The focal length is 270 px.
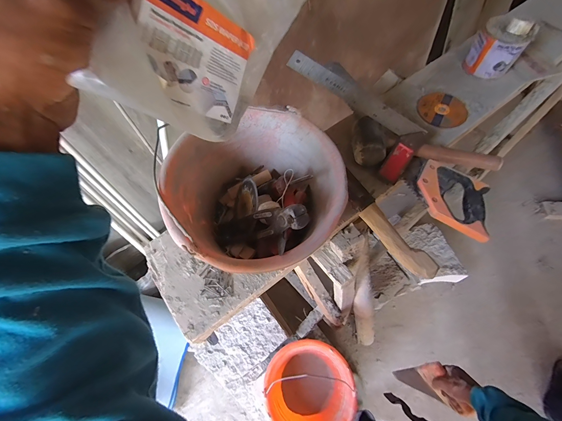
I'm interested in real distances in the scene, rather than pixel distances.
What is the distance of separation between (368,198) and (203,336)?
0.365m

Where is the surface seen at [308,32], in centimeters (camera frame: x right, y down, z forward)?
(9.6, -61.7, 92.1)

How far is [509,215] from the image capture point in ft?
4.948

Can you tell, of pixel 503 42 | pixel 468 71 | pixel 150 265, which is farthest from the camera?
pixel 468 71

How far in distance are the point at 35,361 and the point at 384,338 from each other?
4.547 ft

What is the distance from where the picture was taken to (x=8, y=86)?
134 millimetres

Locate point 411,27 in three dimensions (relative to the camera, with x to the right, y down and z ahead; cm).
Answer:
(58.6, -82.4, 120.2)

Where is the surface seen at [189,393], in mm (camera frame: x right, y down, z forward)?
(-405, 815, 1184)

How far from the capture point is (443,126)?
0.575 meters

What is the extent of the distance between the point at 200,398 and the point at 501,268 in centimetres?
162.8

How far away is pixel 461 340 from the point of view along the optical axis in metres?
1.252

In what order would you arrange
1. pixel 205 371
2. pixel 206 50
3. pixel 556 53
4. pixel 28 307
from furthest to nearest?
pixel 205 371 → pixel 556 53 → pixel 206 50 → pixel 28 307

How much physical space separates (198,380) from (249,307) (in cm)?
54.8

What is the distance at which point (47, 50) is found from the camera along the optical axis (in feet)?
0.446

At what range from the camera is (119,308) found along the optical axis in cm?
19.4

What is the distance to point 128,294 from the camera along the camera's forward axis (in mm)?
204

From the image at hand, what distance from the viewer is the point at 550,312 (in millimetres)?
1297

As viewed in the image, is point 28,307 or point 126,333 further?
point 126,333

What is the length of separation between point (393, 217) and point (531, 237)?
2.586ft

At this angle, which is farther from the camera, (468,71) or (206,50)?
(468,71)

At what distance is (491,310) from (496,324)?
0.062 m

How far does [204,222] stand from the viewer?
0.424 metres

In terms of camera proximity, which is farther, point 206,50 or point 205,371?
point 205,371
